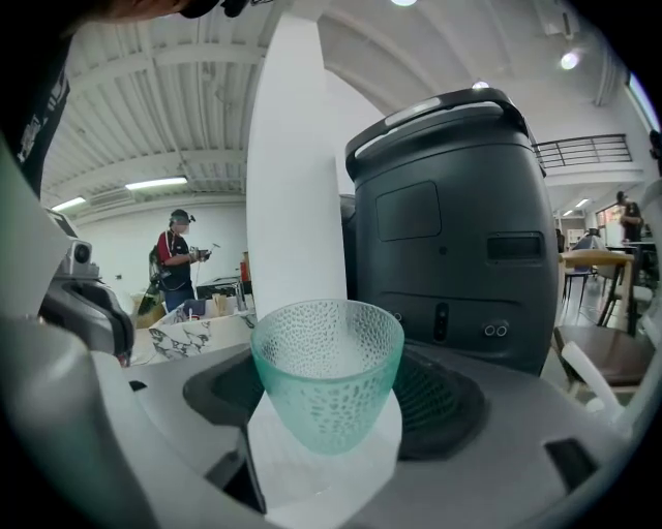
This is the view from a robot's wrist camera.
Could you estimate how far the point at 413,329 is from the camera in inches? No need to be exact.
That's 13 inches.

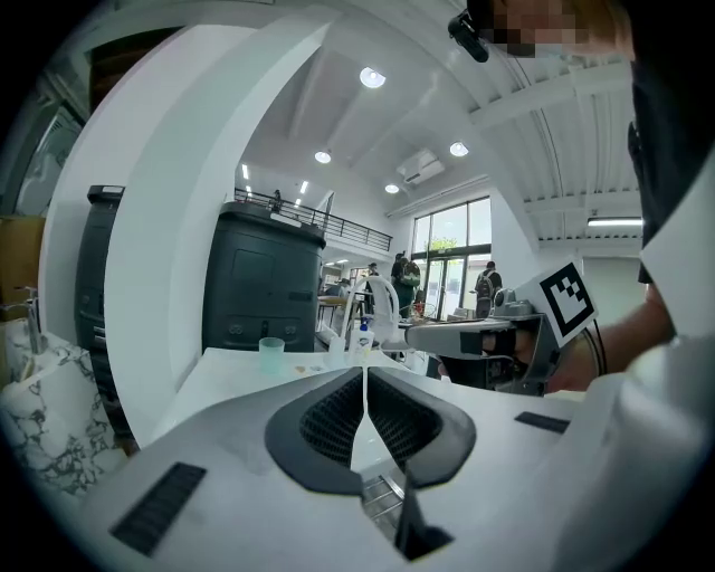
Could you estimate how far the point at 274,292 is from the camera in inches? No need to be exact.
That's 26 inches.

